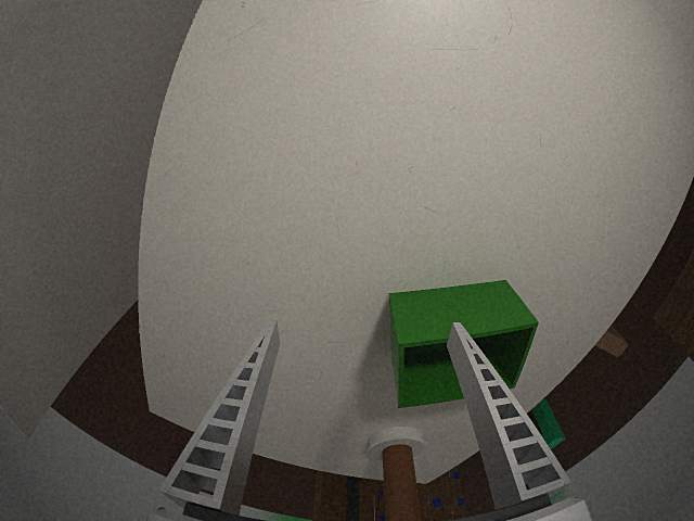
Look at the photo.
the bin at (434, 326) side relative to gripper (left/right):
right
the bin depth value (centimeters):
21.8
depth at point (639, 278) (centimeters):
25.8
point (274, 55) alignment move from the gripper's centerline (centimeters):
left: 6.5 and up: 15.8
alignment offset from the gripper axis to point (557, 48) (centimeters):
right: 17.0 and up: 19.3
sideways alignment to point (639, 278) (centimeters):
right: 39.1
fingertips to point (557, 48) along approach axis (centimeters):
11.0
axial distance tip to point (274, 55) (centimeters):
11.1
